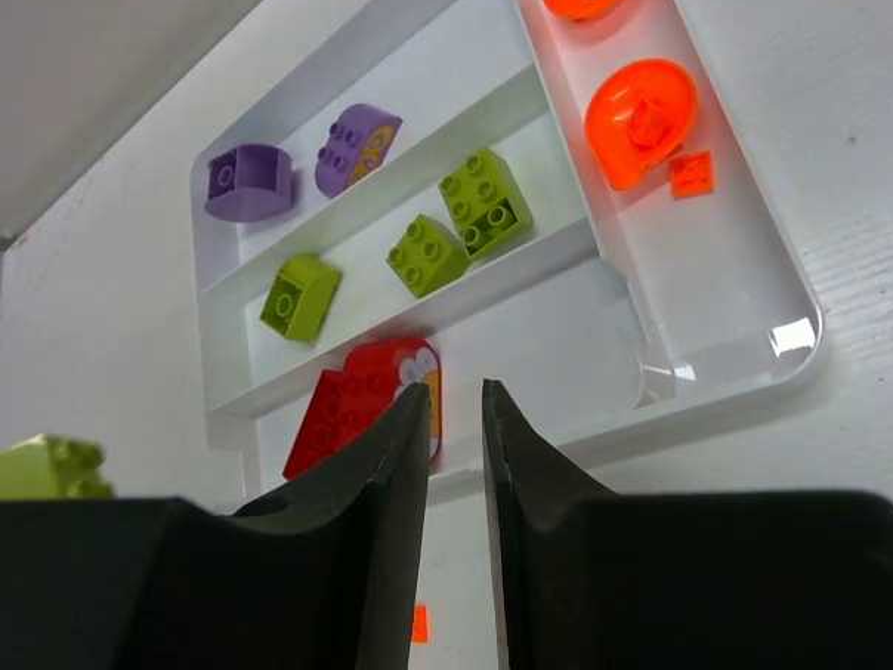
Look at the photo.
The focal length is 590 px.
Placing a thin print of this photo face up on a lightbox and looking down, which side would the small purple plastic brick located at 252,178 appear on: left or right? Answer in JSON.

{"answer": "left"}

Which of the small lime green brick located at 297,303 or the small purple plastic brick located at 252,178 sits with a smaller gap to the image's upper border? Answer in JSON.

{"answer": "the small purple plastic brick"}

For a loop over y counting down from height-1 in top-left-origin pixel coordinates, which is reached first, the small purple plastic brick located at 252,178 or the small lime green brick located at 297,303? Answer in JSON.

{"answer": "the small lime green brick"}

